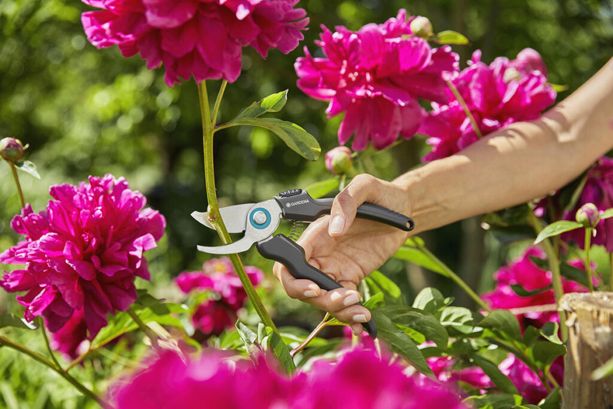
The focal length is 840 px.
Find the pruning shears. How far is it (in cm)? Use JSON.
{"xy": [283, 244], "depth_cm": 75.5}
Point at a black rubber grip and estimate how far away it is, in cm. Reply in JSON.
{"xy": [324, 206], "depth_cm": 79.4}
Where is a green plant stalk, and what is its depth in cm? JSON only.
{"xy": [214, 204], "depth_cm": 72.5}
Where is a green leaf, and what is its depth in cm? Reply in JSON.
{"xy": [287, 135], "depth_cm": 72.0}
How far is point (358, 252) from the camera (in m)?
0.85
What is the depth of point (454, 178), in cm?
93.2
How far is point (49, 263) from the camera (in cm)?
77.9
